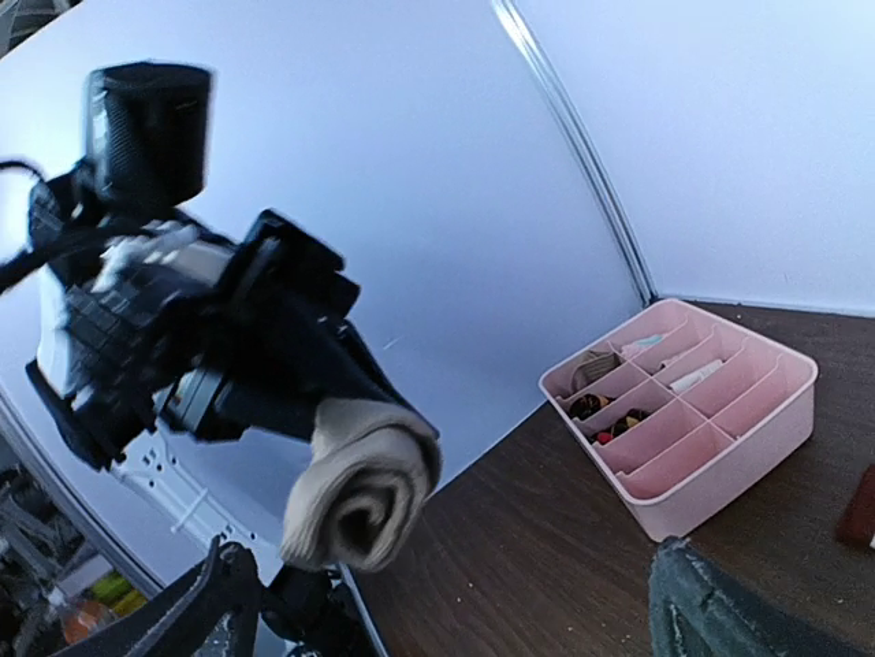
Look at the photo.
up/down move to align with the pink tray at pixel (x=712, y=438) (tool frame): Down 7.1 inches.
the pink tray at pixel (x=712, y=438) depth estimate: 15.9 inches.
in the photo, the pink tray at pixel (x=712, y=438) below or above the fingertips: Above.
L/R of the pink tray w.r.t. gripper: Right.
